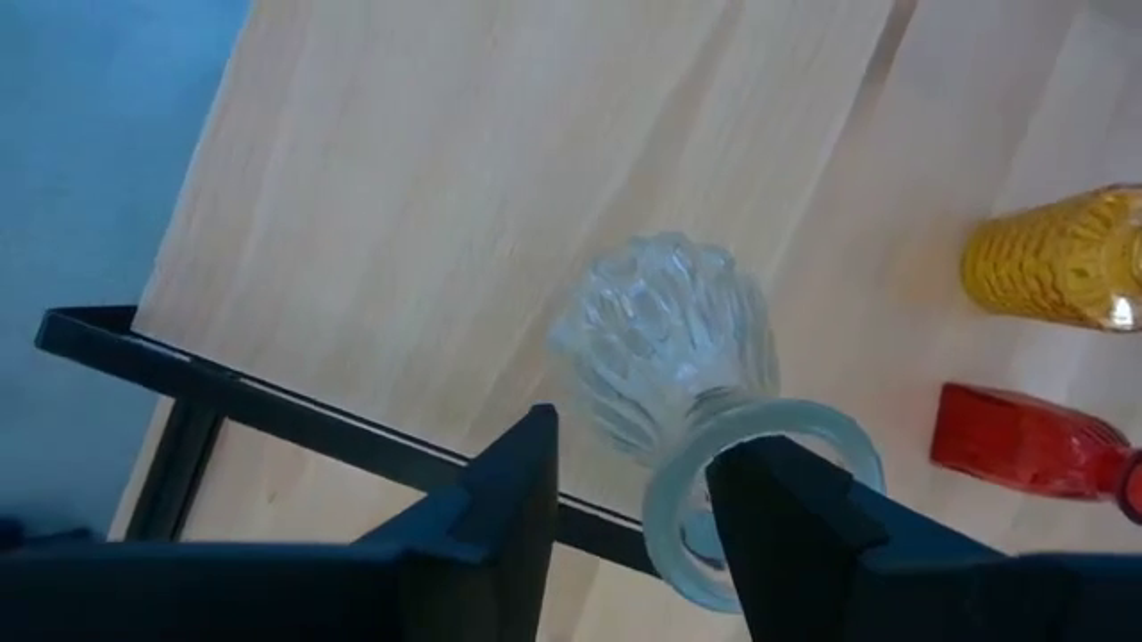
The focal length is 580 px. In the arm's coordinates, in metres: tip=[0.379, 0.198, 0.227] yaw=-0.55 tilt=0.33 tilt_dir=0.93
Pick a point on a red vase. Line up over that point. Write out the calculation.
Red vase: at (1028, 444)
Going straight down, the gripper lands at: (600, 379)
Error right in the image ≈ 0.228 m
Error up in the image ≈ -0.046 m
Image right, in the arm's axes = (cos(yaw), sin(yaw)) = (cos(-0.55), sin(-0.55)) = (0.853, -0.523)
Image up, in the arm's axes = (-sin(yaw), cos(yaw)) = (0.523, 0.853)
Move = error right × image right + error up × image up = 0.228 × (0.853, -0.523) + (-0.046) × (0.523, 0.853) = (0.170, -0.158) m
New position = tip + move = (0.379, 0.198) + (0.170, -0.158) = (0.549, 0.040) m
Distance to move = √(0.170² + (-0.158)²) = 0.232 m
Already lined up (within 0.02 m)? 0.232 ≥ 0.02, so no
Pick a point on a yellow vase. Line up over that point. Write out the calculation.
Yellow vase: at (1053, 257)
Going straight down, the gripper lands at: (600, 379)
Error right in the image ≈ 0.231 m
Error up in the image ≈ 0.050 m
Image right, in the arm's axes = (cos(yaw), sin(yaw)) = (cos(-0.55), sin(-0.55)) = (0.853, -0.523)
Image up, in the arm's axes = (-sin(yaw), cos(yaw)) = (0.523, 0.853)
Move = error right × image right + error up × image up = 0.231 × (0.853, -0.523) + 0.050 × (0.523, 0.853) = (0.223, -0.078) m
New position = tip + move = (0.379, 0.198) + (0.223, -0.078) = (0.602, 0.120) m
Distance to move = √(0.223² + (-0.078)²) = 0.236 m
Already lined up (within 0.02 m)? 0.236 ≥ 0.02, so no
